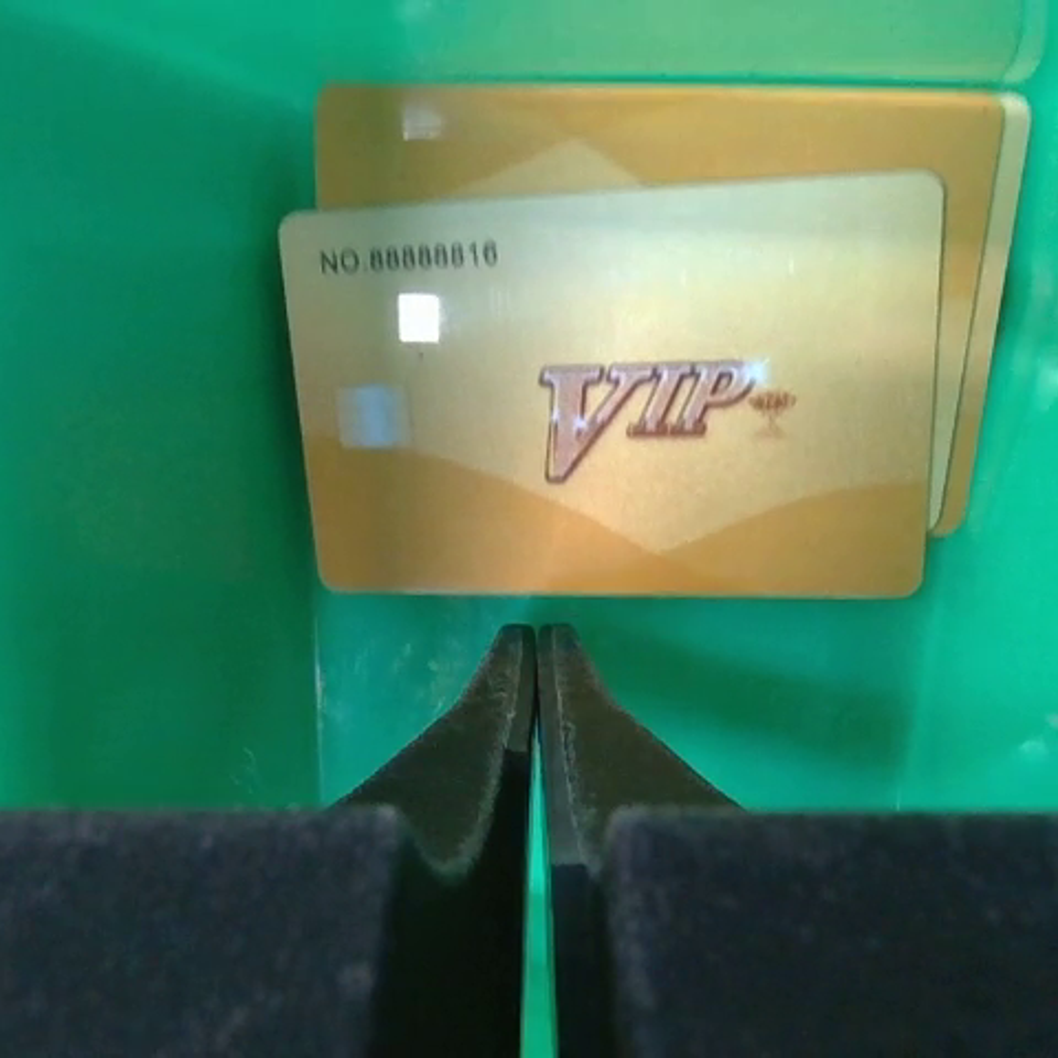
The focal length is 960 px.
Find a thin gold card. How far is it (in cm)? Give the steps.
Pixel: (616, 373)
Opposite edges: (298, 384), (933, 384)
Apparent size = 933 - 298 = 635 px
Actual size ≈ 8.3 cm
Depth = focal length * actual size / apparent size = 960 * 8.3 / 635 = 12.5 cm
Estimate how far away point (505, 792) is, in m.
0.085
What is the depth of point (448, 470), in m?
0.131
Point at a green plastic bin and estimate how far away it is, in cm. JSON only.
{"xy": [31, 159], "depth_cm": 8.6}
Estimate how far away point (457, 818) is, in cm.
7.5
